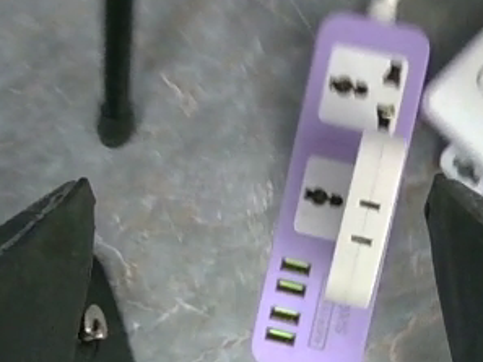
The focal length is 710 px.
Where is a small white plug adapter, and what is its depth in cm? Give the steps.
Location: (368, 218)
Edge pixels: (347, 304), (387, 135)
Apparent span = sqrt((387 - 347)^2 + (304 - 135)^2) = 174 px
True span ≈ 6.2 cm
Depth = focal length * true span / apparent span = 710 * 6.2 / 174 = 25.3 cm
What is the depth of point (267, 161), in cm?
33.9
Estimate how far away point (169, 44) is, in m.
0.347
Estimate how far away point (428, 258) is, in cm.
32.8
